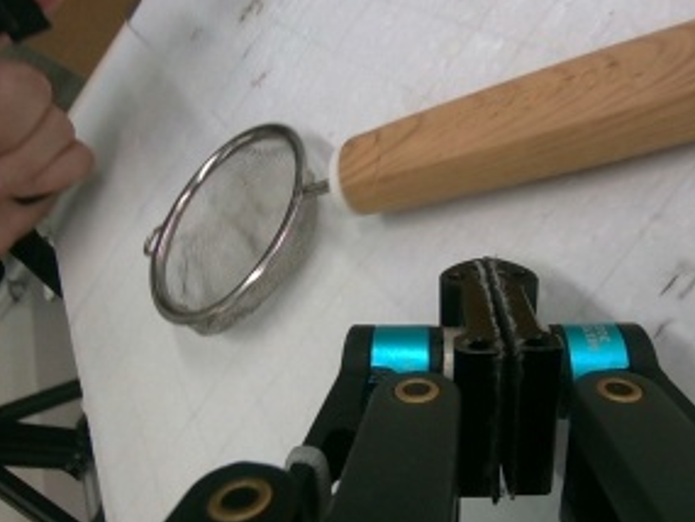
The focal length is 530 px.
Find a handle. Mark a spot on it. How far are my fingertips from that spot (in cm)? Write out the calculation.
Where the fingertips would meet: at (470, 315), depth ≈ 11.2 cm
Handle: at (642, 103), depth ≈ 9.4 cm
Forward = object depth - fingertip depth = 9.4 - 11.2 = -1.8 cm
Right of the fingertips ≈ 2.9 cm
Down from the fingertips ≈ -3.9 cm
Distance = √(forward² + right² + down²) = √((-1.8)² + 2.9² + (-3.9)²) = 5.2 cm
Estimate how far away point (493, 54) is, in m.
0.141
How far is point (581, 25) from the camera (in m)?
0.127
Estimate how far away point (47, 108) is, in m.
0.240
